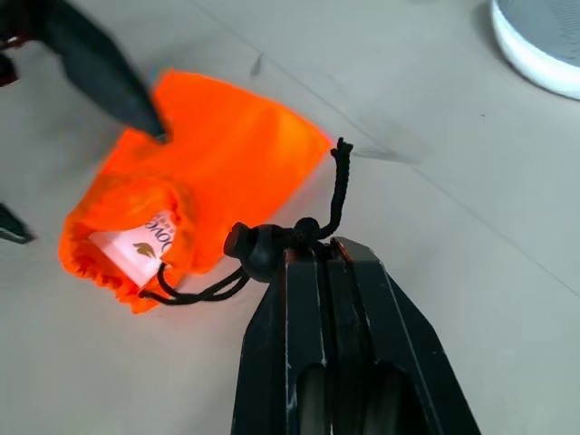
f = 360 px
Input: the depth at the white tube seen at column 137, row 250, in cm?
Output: 20.4 centimeters.
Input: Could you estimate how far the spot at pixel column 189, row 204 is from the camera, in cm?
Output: 19.7 centimeters.
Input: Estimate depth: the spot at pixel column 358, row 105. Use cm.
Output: 31.9 centimeters.
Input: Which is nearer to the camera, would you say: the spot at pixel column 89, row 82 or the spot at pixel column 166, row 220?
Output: The spot at pixel column 89, row 82.
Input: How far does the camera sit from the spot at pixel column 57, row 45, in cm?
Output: 14.2 centimeters.
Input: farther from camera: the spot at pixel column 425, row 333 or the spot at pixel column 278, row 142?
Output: The spot at pixel column 278, row 142.
